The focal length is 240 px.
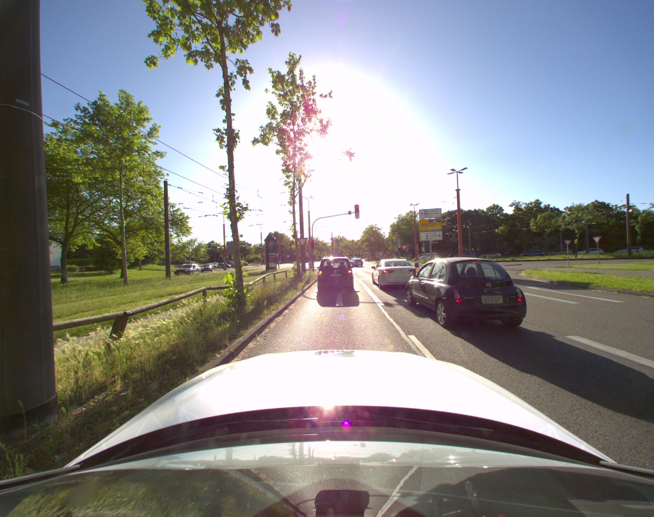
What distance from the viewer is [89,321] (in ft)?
19.9

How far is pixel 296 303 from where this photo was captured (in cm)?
854

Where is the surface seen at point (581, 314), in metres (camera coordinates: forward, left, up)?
(6.16, -6.30, -1.42)

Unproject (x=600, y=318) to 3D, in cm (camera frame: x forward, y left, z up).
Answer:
(573, -630, -142)

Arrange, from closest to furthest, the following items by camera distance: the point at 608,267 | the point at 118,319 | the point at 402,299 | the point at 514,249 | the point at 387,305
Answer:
the point at 118,319 → the point at 387,305 → the point at 402,299 → the point at 608,267 → the point at 514,249

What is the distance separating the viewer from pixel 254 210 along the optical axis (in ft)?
61.0

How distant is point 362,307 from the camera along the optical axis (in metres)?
7.55

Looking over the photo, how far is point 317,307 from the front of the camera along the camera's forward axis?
7801 millimetres

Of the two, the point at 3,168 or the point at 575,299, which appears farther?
the point at 575,299

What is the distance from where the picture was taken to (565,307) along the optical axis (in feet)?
22.6

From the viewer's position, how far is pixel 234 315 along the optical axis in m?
6.02

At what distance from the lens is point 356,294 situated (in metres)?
10.3

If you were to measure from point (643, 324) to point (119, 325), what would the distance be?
10.0m

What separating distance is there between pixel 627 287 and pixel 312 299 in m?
11.9

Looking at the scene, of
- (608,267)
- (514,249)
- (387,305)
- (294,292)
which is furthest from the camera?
(514,249)

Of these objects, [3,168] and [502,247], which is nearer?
[3,168]

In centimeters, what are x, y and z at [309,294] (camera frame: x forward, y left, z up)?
(1068, 96, -160)

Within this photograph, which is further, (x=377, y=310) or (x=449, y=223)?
(x=449, y=223)

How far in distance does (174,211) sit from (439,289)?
3504 centimetres

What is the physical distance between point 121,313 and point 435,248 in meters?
76.3

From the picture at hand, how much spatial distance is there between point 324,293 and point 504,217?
7311 centimetres

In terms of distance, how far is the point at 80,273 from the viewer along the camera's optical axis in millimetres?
37023

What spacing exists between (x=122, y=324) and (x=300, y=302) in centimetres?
544
